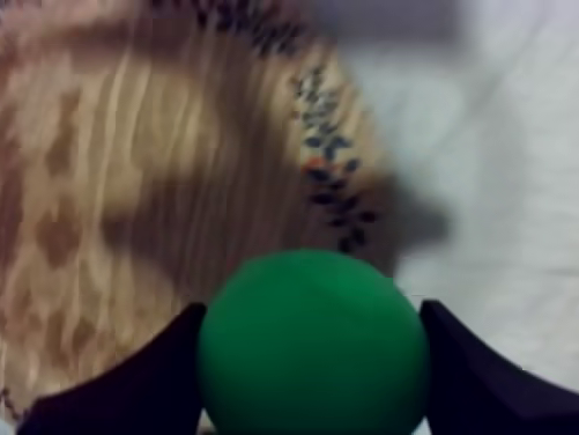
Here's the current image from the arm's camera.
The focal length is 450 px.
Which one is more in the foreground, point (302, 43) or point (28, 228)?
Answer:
point (302, 43)
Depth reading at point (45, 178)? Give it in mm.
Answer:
202
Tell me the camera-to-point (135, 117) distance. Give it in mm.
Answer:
191
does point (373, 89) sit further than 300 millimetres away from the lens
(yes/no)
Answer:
No
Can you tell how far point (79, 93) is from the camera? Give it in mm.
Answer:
189
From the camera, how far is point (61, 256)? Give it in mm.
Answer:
212
